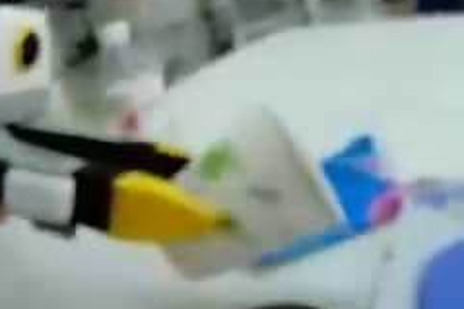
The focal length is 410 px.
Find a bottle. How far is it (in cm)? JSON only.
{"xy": [132, 76], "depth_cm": 40.3}
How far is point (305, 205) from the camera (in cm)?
17.6
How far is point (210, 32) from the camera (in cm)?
341.4
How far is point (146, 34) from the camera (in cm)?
307.4
